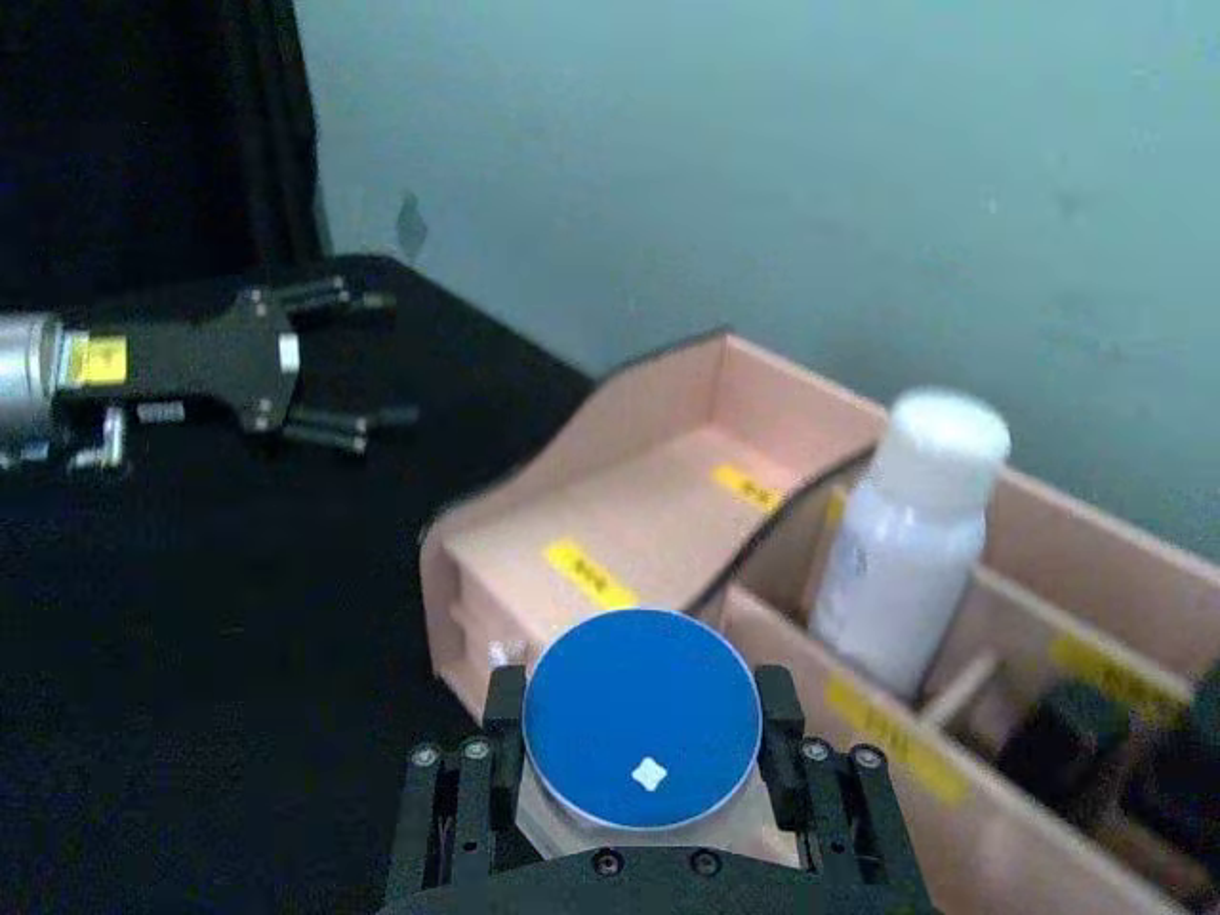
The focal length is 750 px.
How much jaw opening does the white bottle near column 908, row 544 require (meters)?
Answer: 0.042 m.
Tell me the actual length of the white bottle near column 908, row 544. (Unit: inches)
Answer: 3.9 in.
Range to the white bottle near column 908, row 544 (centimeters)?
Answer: 23.1 cm.
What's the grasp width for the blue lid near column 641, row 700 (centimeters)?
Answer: 4.5 cm.
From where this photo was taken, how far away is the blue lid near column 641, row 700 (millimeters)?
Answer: 147 mm.
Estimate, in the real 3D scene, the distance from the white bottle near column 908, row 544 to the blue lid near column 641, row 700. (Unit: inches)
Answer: 4.8 in.
